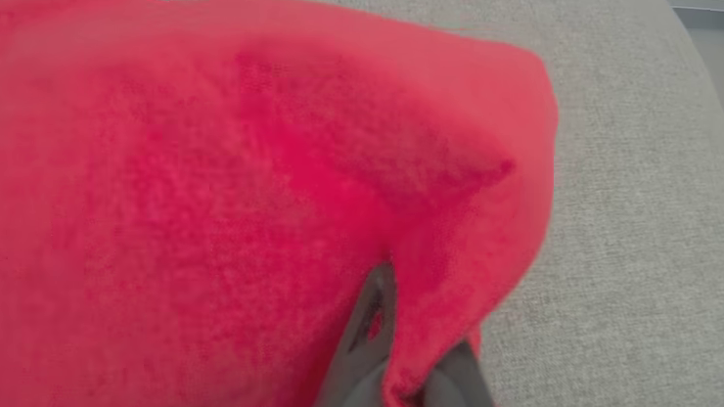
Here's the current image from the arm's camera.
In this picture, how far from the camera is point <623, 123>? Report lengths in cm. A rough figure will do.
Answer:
21 cm
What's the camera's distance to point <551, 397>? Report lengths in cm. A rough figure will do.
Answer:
16 cm
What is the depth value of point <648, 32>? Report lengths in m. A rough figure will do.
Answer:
0.23 m
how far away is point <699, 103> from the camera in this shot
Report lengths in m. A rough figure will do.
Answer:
0.21 m
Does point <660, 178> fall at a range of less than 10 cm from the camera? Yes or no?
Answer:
No
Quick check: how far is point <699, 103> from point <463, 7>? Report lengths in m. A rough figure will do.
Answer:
0.12 m
